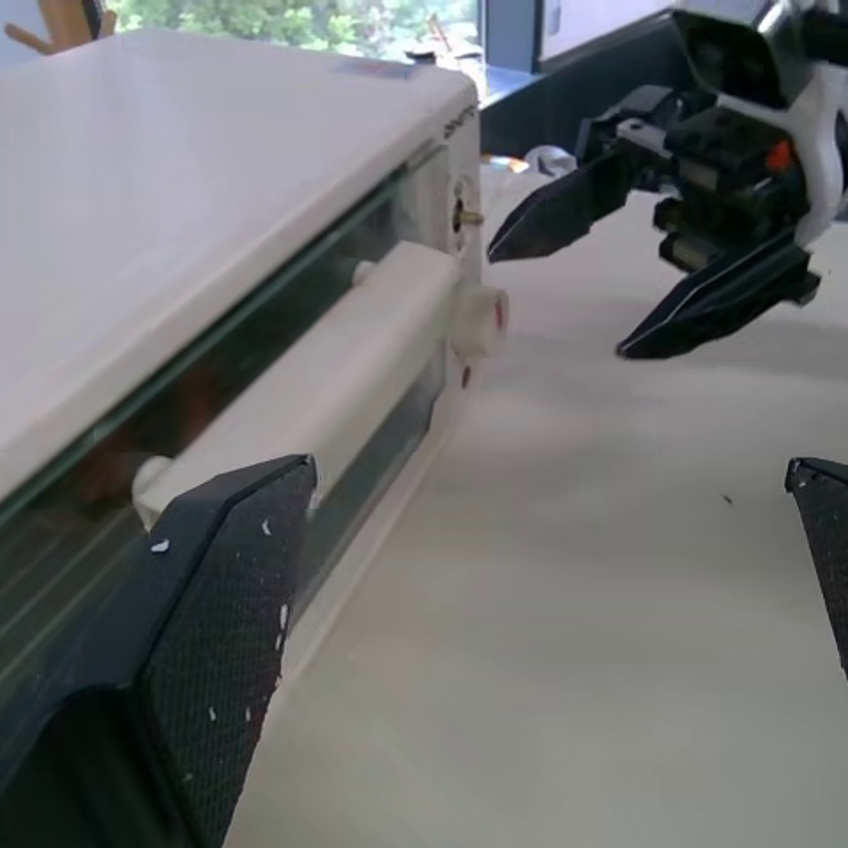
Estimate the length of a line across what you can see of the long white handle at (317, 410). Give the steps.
Real span ~ 3.4 cm
Edges: (274, 362), (356, 452)
Span in pixels = sqrt((356 - 274)**2 + (452 - 362)**2) = 122 px
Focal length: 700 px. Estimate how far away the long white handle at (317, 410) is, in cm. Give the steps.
Depth = focal length * real span / span in pixels = 700 * 3.4 / 122 = 19.5 cm
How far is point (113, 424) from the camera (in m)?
0.156
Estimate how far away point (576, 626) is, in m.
0.305
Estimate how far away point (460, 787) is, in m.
0.255
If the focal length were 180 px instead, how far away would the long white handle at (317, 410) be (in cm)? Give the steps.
Depth = focal length * real span / span in pixels = 180 * 3.4 / 122 = 5.0 cm
